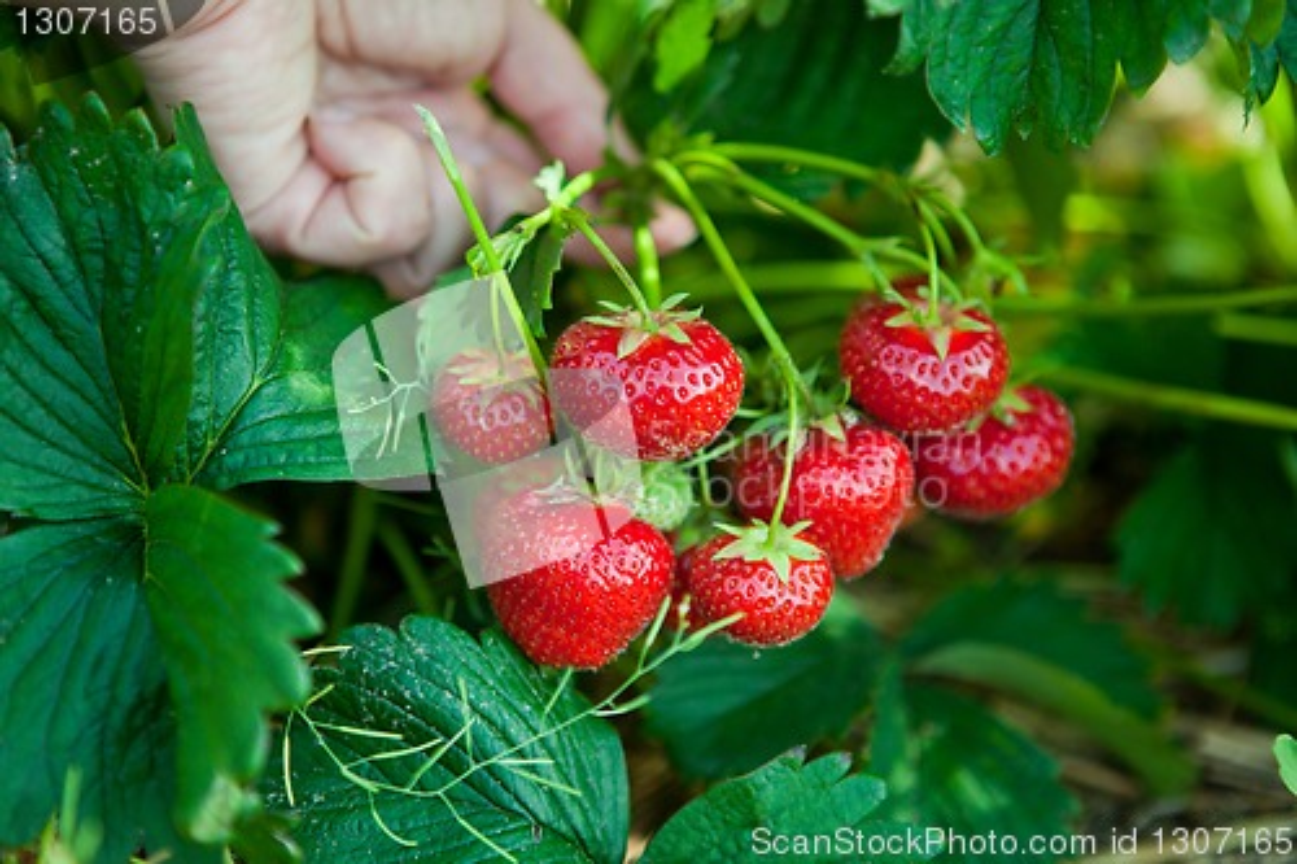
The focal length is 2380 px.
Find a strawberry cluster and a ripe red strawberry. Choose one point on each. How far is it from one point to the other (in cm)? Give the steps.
Strawberry cluster: pixel (776, 470), depth ≈ 41.6 cm
Ripe red strawberry: pixel (647, 382), depth ≈ 39.1 cm
Gap in the image plane ≈ 2.7 cm
Depth gap = 41.6 − 39.1 = 2.5 cm
Straight-line distance = √(gap in the image plane² + depth gap²) = √(2.7² + 2.5²) = 3.7 cm
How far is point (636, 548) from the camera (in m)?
0.400
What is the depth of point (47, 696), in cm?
37.6
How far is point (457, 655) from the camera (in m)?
0.413
